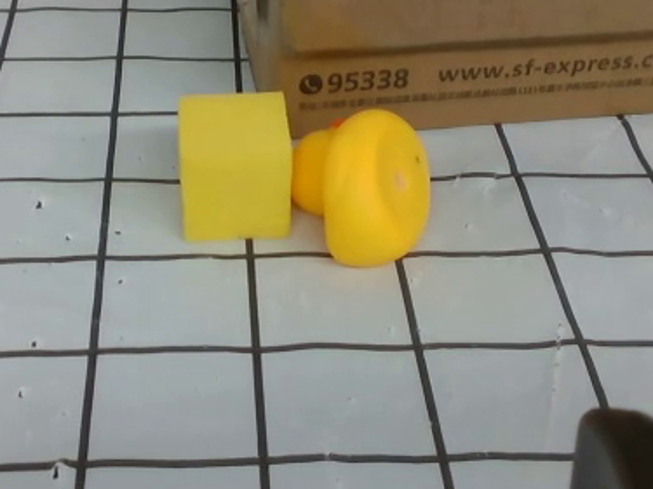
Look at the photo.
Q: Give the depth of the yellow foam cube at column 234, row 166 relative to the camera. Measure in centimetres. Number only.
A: 32.7
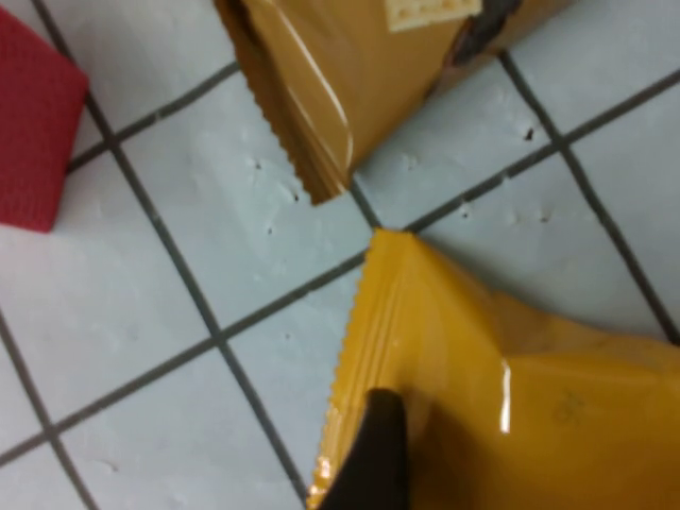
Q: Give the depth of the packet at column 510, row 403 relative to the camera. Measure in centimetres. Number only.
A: 10.3
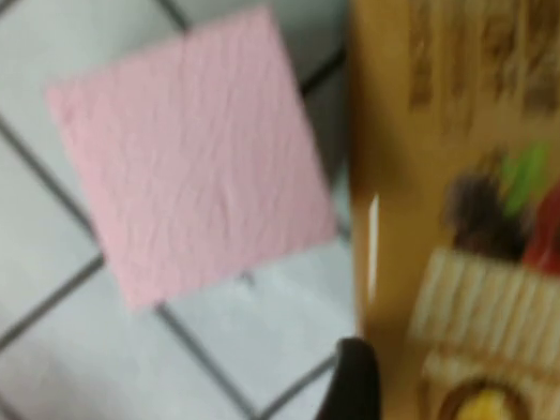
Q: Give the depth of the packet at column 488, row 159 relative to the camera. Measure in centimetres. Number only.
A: 11.5
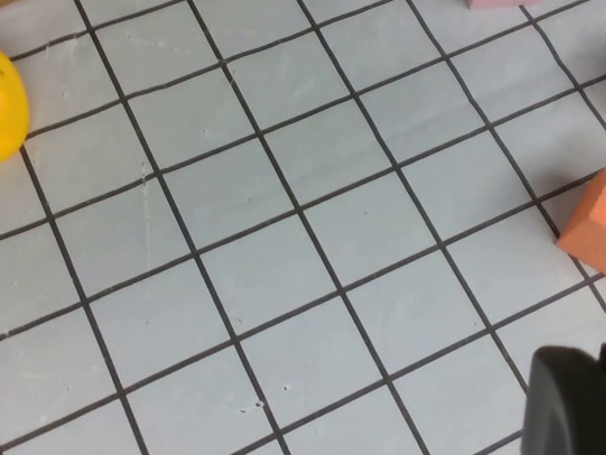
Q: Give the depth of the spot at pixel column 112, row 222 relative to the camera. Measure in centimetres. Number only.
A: 33.0
